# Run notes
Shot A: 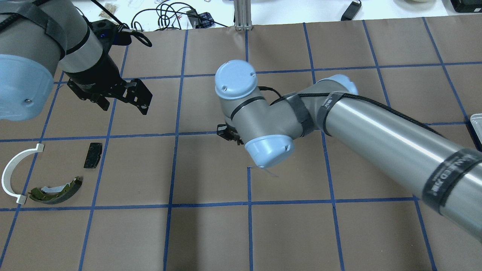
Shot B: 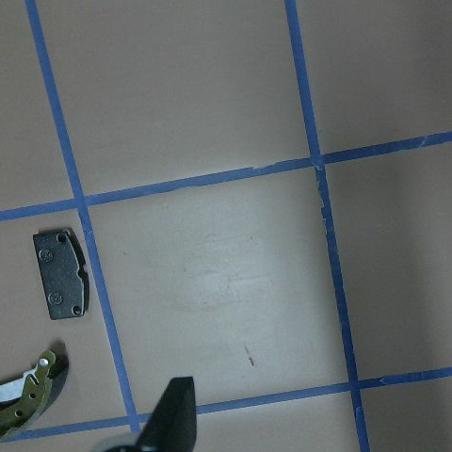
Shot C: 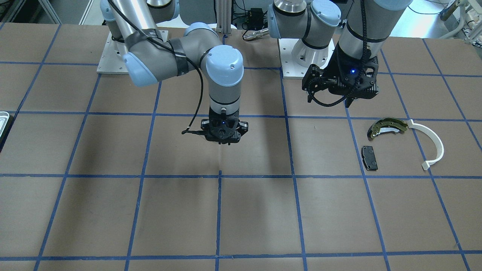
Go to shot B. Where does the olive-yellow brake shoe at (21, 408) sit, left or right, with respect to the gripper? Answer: To line up with the olive-yellow brake shoe at (21, 408), the gripper must shift left.
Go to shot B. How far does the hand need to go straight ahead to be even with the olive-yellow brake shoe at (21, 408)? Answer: The fingertips would come level with the olive-yellow brake shoe at (21, 408) after a forward move of 27.3 centimeters.
